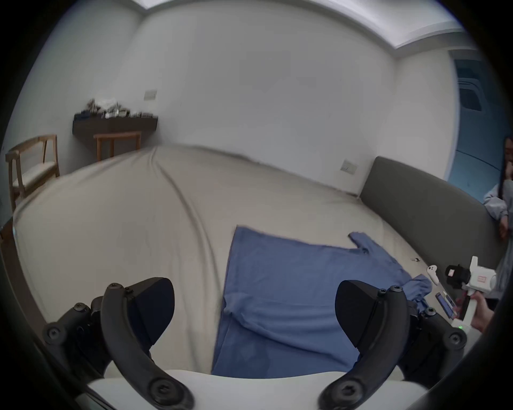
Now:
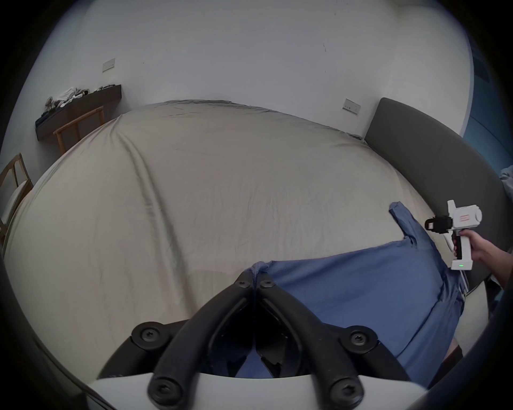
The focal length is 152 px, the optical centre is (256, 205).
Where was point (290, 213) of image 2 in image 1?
[279, 242]
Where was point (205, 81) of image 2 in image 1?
[230, 135]
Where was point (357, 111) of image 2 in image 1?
[353, 171]
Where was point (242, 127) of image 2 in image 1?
[255, 183]
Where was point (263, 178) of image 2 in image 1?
[266, 220]
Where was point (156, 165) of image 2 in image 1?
[196, 199]
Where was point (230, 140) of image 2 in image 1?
[246, 191]
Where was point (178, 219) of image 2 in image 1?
[213, 233]
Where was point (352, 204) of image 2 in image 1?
[326, 243]
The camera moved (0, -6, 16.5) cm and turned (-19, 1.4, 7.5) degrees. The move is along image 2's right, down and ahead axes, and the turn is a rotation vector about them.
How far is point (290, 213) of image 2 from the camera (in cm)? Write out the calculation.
In image 1: (279, 242)
Lens distortion: small
With the camera's turn undone = (279, 242) rotated by (19, -1.4, -7.5) degrees = (276, 188)
Disparity in y = 188 - 213 = -25 px
Pixels from centre = 188 - 205 = -17 px
Depth = (focal length · move down - pixels from centre · move ahead) / disparity = (152 · (-6) - (-17) · 16.5) / (-25) = (-912 - (-280.5)) / (-25) = -631.5 / (-25) = 25.3 cm
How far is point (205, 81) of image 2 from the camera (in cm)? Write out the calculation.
In image 1: (230, 135)
Lens distortion: too large to triangulate
Depth by eye ≈ 82.9 cm
